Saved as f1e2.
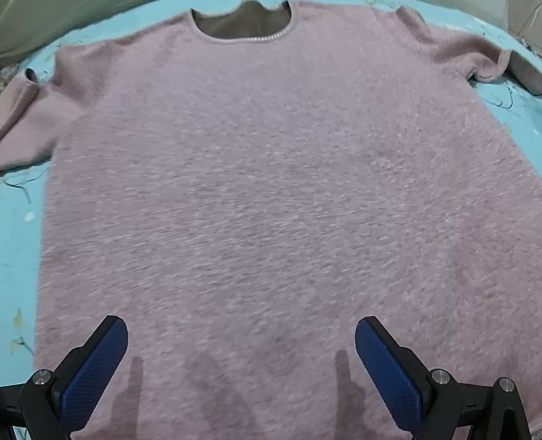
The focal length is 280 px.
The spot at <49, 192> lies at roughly 17.9cm from the camera.
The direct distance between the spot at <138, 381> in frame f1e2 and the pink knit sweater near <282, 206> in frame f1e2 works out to 13.4cm.
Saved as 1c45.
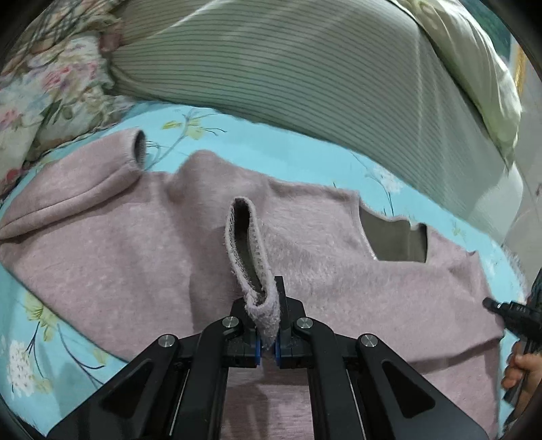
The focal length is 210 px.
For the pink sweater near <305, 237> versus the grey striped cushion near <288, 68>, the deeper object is the grey striped cushion.
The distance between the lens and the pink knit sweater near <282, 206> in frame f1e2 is 17.2cm.
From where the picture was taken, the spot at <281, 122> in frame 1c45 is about 36.1cm away.
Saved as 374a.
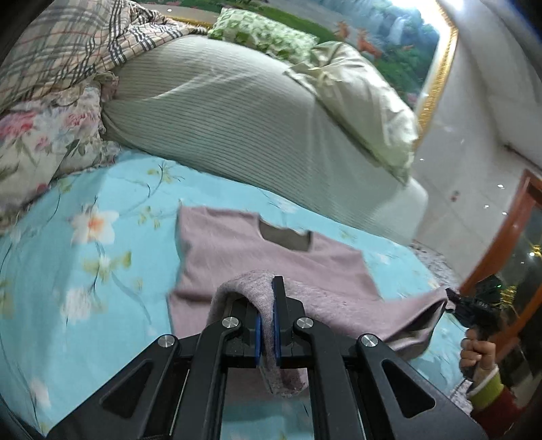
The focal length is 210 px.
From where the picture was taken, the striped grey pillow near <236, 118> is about 50.5cm away.
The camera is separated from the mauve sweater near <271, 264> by 39.2cm.
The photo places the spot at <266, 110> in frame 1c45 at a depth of 35.4cm.
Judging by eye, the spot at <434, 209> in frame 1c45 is 33.6cm from the camera.
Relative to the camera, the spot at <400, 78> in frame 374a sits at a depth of 62.8cm.
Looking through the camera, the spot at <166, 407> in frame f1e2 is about 11.3cm away.
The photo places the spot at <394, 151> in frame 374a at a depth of 64.7cm.
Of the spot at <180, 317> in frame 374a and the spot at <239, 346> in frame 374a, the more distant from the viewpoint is the spot at <180, 317> in frame 374a.
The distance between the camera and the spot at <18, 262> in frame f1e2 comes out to 15.7cm.
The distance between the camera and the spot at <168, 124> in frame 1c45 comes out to 28.2cm.
